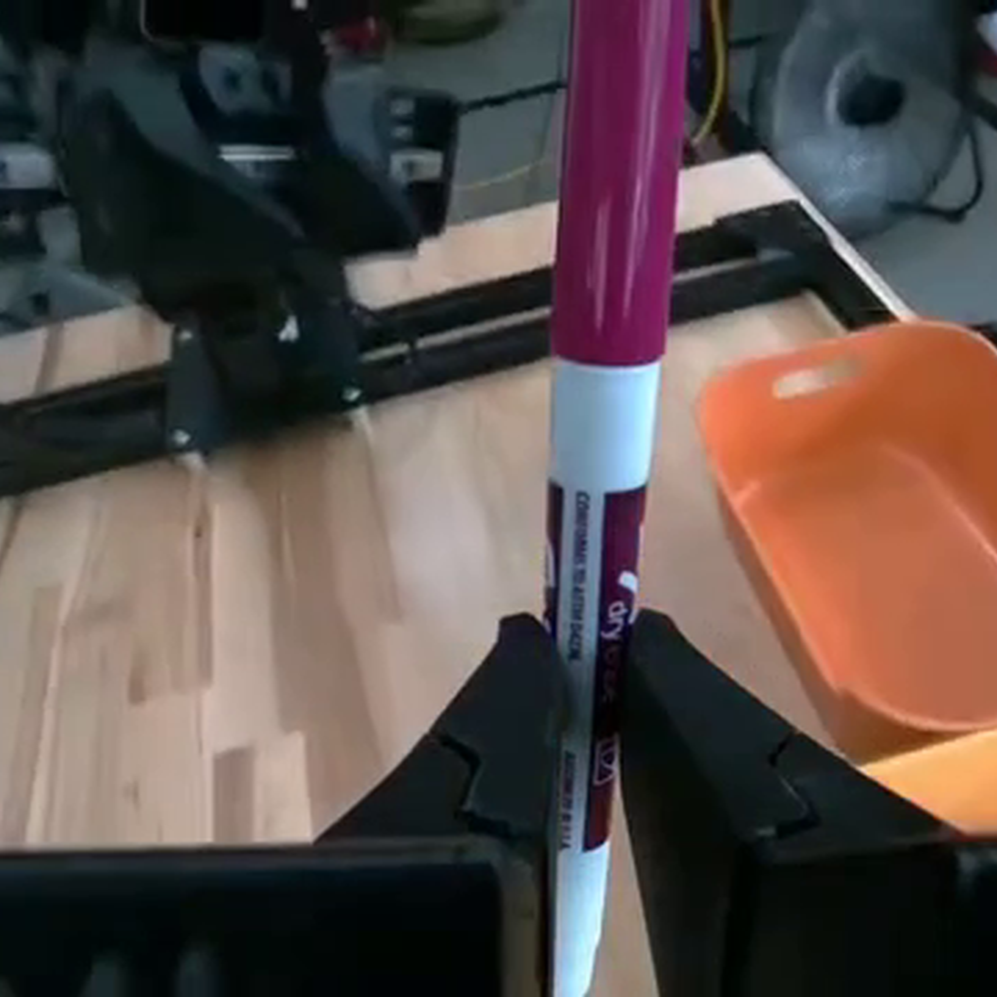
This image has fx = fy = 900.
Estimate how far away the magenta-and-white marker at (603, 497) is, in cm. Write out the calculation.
Actual size ≈ 1.0 cm
Edges: (548, 493), (645, 500)
Size in the image = √((645 - 548)² + (500 - 493)²) = 97 px
Distance = focal length · actual size / size in the image = 900 · 1.0 / 97 = 9.3 cm
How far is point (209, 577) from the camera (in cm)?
49.9
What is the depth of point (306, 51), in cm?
30.6
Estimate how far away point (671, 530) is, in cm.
47.7
